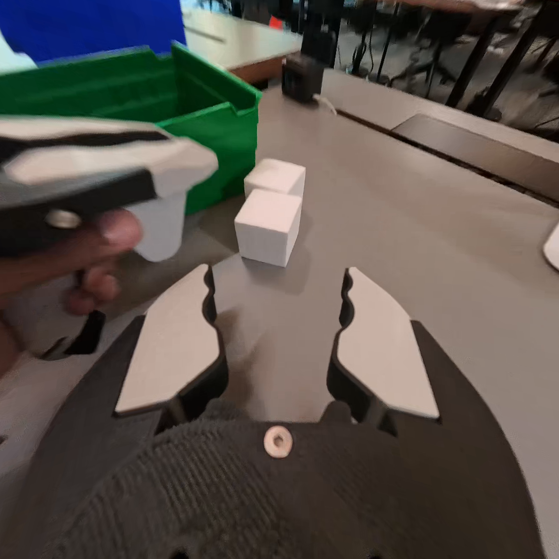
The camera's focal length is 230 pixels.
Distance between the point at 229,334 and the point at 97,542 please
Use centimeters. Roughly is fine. 16
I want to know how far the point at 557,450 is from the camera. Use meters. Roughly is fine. 0.16
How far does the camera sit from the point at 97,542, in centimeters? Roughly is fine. 4
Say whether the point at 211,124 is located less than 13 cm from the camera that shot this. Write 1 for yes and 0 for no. 0
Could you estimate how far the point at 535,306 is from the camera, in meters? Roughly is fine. 0.21
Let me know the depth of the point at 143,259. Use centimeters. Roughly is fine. 24
